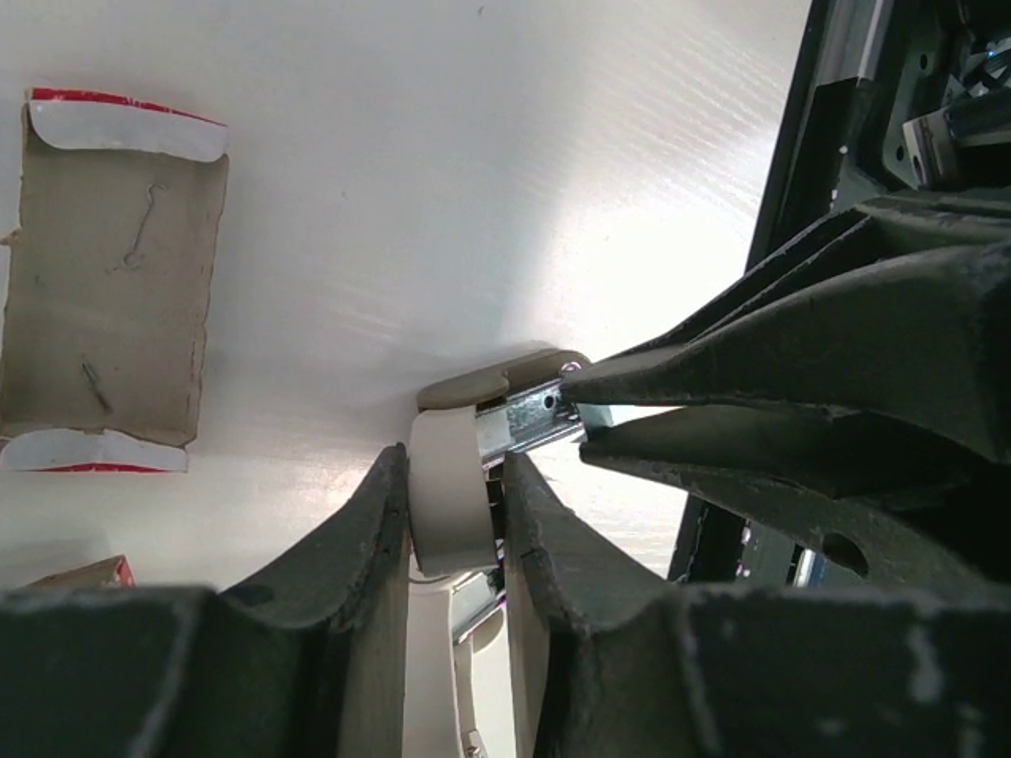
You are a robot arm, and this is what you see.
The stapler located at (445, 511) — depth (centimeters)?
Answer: The camera is 13.4 centimeters from the stapler located at (445, 511).
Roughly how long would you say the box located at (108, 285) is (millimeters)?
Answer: close to 78 millimeters
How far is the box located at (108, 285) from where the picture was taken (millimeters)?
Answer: 149 millimeters from the camera.
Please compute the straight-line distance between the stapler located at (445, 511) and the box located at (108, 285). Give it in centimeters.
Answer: Straight line: 8.9 centimeters.
